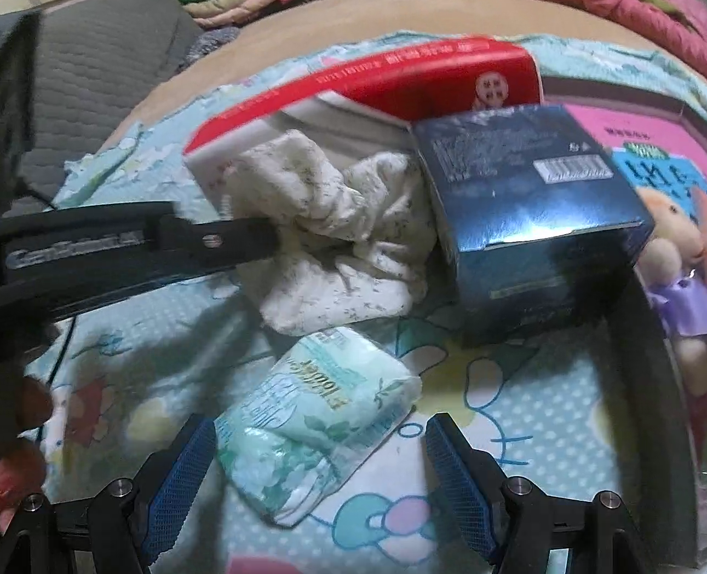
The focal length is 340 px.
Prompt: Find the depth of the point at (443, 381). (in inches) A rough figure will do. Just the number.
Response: 5

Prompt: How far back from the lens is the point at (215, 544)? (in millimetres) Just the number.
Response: 103

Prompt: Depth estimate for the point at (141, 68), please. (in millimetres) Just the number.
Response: 798

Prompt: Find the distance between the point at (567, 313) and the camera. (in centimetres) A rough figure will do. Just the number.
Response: 12

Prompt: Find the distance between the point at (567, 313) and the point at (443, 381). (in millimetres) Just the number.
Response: 61

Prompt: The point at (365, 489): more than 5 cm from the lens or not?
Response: yes

